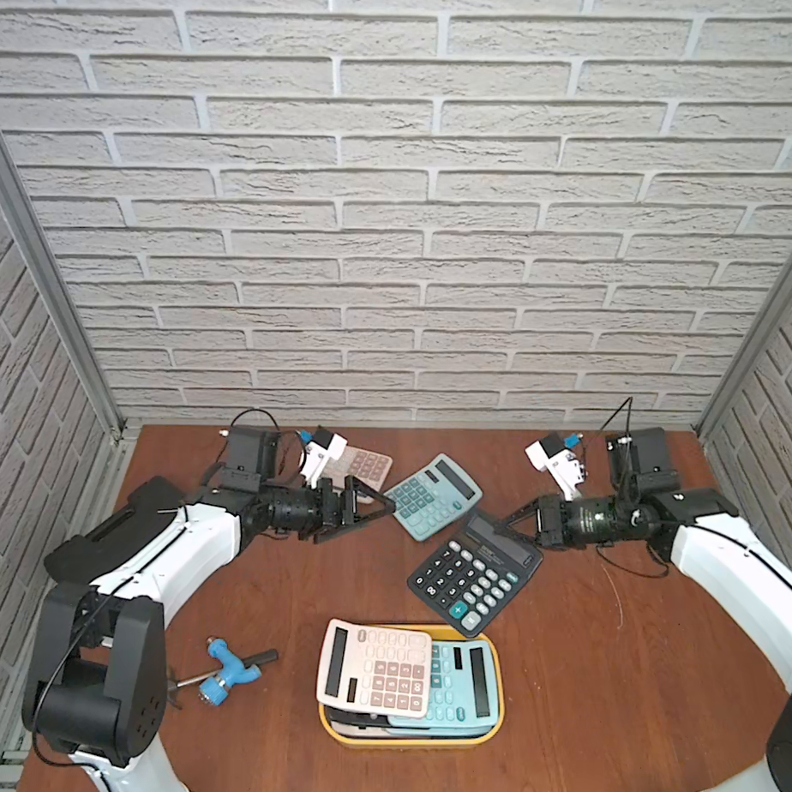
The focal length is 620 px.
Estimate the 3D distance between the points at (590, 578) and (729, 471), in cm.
42.7
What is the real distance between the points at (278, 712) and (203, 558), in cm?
37.1
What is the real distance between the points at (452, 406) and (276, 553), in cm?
46.4
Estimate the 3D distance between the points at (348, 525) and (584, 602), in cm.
45.7
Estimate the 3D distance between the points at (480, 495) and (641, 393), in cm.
41.2
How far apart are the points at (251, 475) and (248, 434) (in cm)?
4.9
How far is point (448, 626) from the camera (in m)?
0.771
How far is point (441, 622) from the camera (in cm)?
77.6
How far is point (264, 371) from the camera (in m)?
1.174
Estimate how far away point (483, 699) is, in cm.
82.8
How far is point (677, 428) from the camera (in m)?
1.258
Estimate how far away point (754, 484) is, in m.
1.126
